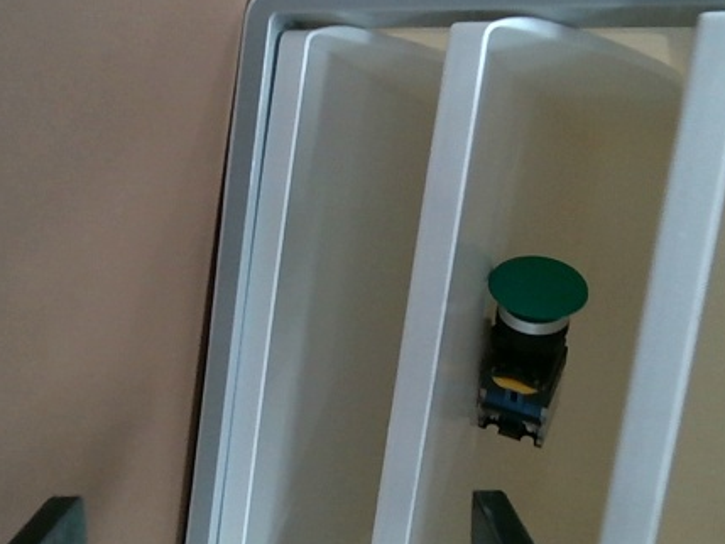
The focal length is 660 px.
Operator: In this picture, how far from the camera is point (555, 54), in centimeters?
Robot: 21.0 cm
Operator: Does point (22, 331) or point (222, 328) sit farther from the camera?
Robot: point (222, 328)
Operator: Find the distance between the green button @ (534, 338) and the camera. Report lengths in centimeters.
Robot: 26.3 cm
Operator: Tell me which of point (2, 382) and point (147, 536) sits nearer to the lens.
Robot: point (2, 382)
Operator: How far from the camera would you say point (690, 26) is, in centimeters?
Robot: 17.7 cm
